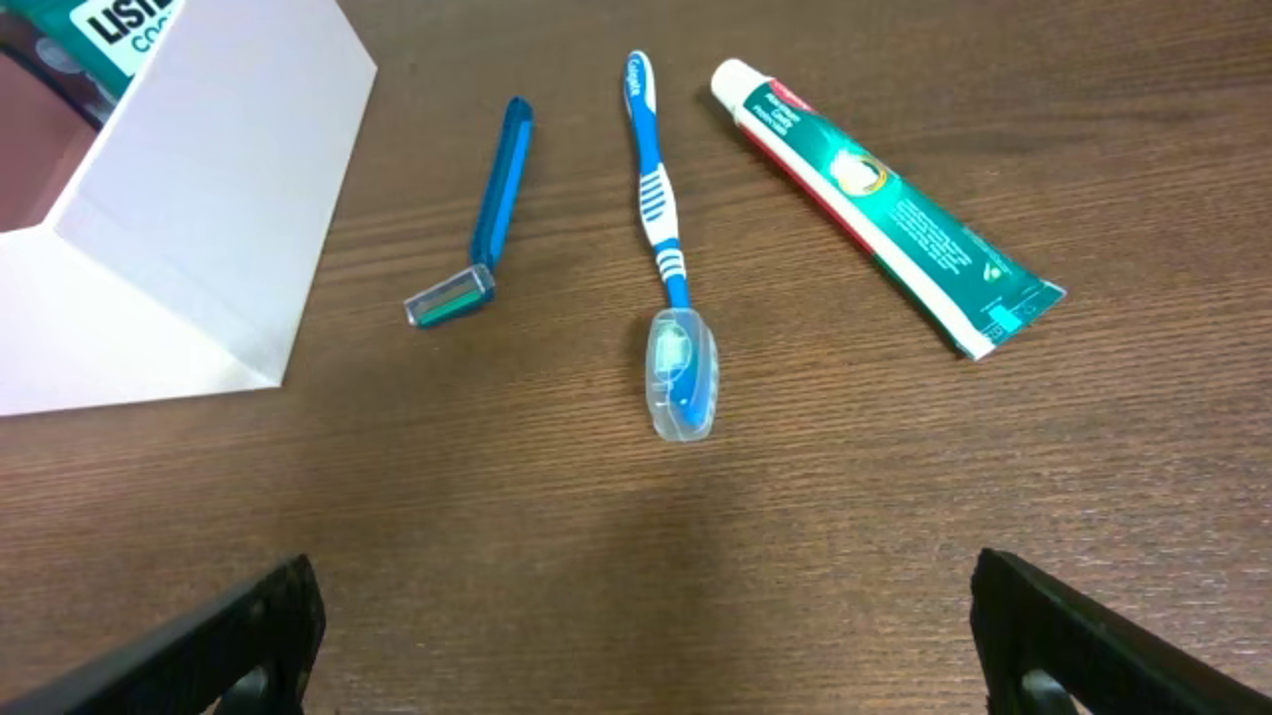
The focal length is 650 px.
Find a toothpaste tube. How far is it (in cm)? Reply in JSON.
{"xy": [982, 296], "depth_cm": 19.1}
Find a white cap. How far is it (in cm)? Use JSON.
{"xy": [736, 80], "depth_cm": 24.3}
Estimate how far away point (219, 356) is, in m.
0.223
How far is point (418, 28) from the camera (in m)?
0.352
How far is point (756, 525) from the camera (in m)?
0.181
